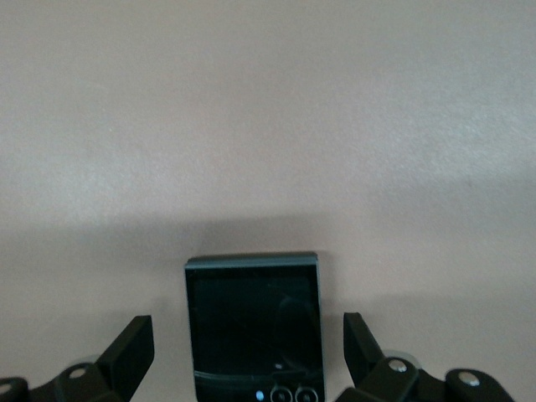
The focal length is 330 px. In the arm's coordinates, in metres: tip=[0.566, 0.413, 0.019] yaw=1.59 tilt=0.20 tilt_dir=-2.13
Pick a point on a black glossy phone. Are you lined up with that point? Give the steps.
Black glossy phone: pixel (254, 322)
Going straight down, the gripper lands at: (250, 316)
Gap right in the picture ≈ 0.002 m
Gap up in the picture ≈ -0.003 m
Picture right, in the arm's axes = (cos(yaw), sin(yaw)) = (cos(1.59), sin(1.59)) = (-0.019, 1.000)
Picture up, in the arm's axes = (-sin(yaw), cos(yaw)) = (-1.000, -0.019)
Move = gap right · picture right + gap up · picture up = 0.002 · (-0.019, 1.000) + (-0.003) · (-1.000, -0.019) = (0.003, 0.002) m
New position = tip + move = (0.566, 0.413) + (0.003, 0.002) = (0.569, 0.415) m
Length of the move = √(0.003² + 0.002²) = 0.004 m
Lined up (within 0.02 m)? 0.004 < 0.02, so yes
